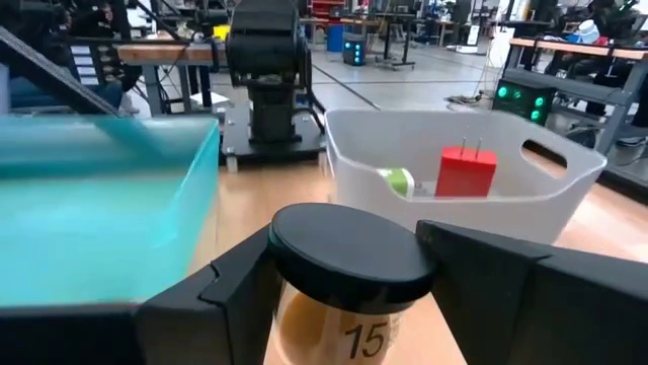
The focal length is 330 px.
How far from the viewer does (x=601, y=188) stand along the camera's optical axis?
375mm

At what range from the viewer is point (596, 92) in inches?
98.34

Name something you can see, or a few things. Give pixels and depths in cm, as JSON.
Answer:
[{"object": "white bin", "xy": [567, 193], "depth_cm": 23.0}, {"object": "red plug", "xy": [466, 169], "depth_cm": 29.2}, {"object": "timer", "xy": [348, 252], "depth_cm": 8.1}]

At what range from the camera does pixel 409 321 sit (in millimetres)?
203

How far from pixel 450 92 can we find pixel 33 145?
427.1 cm

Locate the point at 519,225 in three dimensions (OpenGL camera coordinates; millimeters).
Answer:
(146, -33, -242)

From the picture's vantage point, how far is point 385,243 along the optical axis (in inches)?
3.54

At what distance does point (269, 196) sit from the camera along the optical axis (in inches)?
13.07

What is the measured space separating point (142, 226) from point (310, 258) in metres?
0.15

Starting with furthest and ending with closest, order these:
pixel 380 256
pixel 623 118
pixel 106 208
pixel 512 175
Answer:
pixel 623 118 > pixel 512 175 > pixel 106 208 > pixel 380 256

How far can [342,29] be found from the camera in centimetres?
547.1

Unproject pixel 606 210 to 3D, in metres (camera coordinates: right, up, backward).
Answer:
(0.288, -0.030, -0.330)

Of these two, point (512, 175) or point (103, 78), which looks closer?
point (512, 175)

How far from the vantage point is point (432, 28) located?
545.2cm

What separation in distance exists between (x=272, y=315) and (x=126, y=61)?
164.1cm

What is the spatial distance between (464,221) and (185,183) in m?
0.19

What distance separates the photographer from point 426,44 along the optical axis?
5732mm

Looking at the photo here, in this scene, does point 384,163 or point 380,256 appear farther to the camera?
point 384,163
